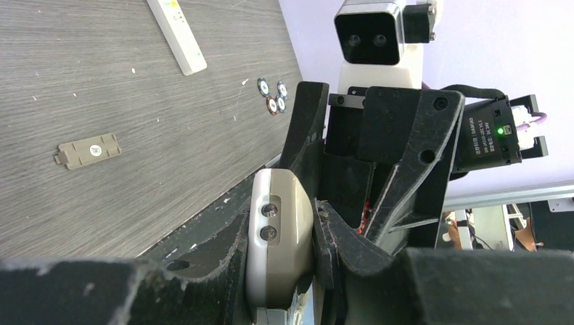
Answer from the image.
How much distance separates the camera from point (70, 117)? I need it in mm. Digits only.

298

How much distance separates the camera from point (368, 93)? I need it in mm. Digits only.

208

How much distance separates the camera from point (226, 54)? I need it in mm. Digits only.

543

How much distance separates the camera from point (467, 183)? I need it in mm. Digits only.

790

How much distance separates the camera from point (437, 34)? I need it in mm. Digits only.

706

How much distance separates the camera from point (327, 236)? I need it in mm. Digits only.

98

